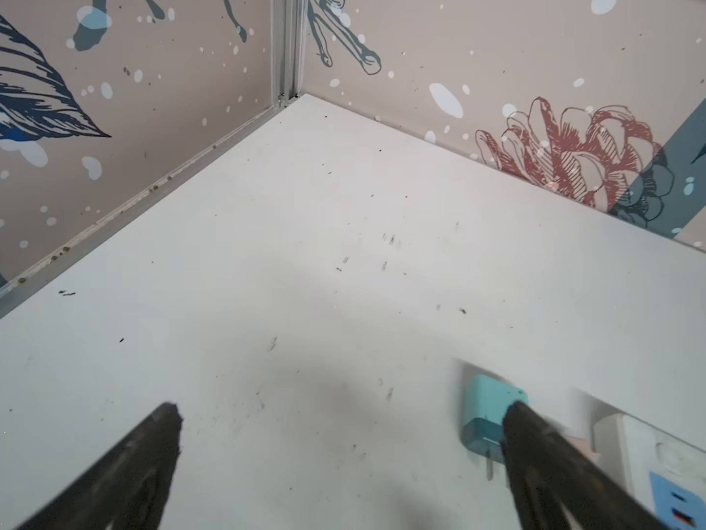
If you scanned the image starting at its left edge, which would you reach last, the blue socket block @ <492, 396> or the power strip? Format: JSON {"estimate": "the power strip"}
For someone being photographed and looking back at this camera, is the power strip on their right or left? Format: JSON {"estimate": "left"}
To bring the blue socket block @ <492, 396> and the gripper together by moving only the blue socket block @ <492, 396>, which way should it go in the camera view: left or right? Format: JSON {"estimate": "left"}
Treated as a south-up map, would the power strip lie to the north of the blue socket block @ <492, 396>? Format: JSON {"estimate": "yes"}
With a gradient filter shading the lower part of the frame, which of the power strip or the blue socket block @ <492, 396> receives heavier shading? Format: JSON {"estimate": "the power strip"}
